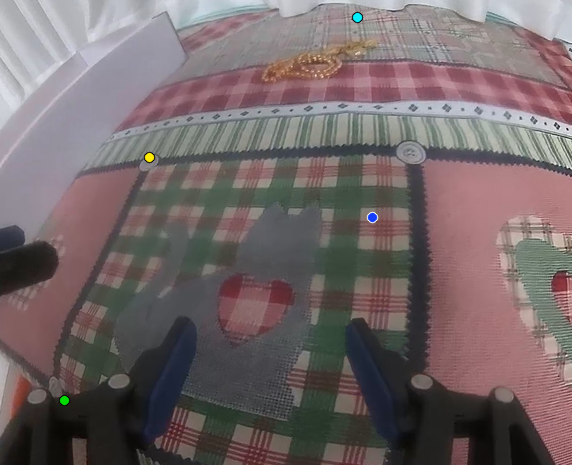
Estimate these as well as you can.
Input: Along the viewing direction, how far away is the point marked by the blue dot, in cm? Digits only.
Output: 18.9
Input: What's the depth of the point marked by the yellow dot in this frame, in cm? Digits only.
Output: 28.4
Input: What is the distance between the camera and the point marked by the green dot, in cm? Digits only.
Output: 5.9
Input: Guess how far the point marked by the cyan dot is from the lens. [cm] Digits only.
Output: 38.0
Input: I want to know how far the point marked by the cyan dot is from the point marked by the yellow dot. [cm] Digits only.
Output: 38.4
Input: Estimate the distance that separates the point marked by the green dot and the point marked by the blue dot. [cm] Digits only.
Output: 18.7
